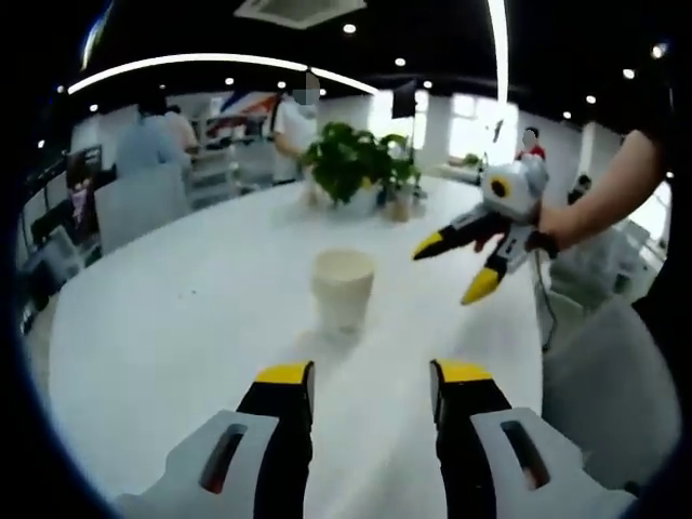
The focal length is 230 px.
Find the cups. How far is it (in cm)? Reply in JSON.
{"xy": [344, 287], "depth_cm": 23.4}
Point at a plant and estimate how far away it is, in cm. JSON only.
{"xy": [358, 162], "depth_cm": 60.2}
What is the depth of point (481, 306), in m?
0.373
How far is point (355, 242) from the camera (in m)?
0.564
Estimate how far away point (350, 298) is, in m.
0.245
